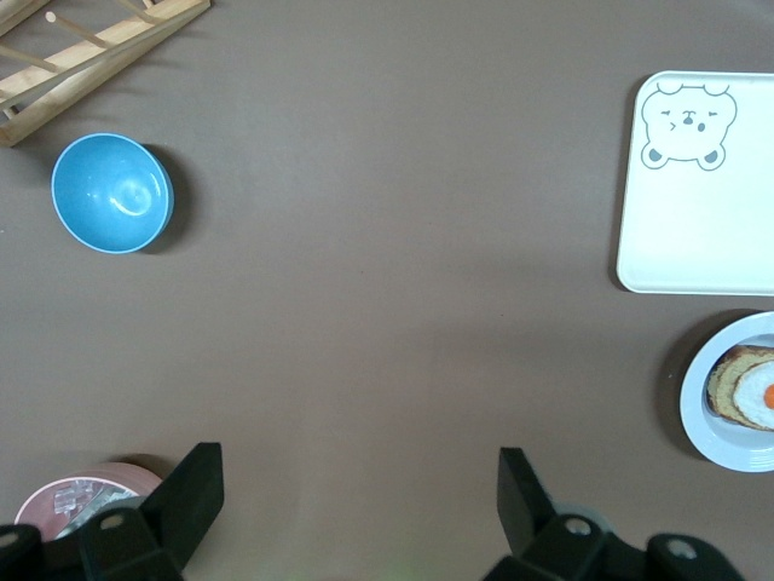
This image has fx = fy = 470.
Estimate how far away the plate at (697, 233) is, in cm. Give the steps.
True size ~ 27.0 cm
Edges: (695, 72), (695, 293)
Size in the image = 293 - 72 = 221 px
Distance from the camera = focal length * true size / size in the image = 470 * 27.0 / 221 = 57.4 cm
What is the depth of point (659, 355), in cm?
62.2
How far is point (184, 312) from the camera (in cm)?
61.0
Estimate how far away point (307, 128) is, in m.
0.568
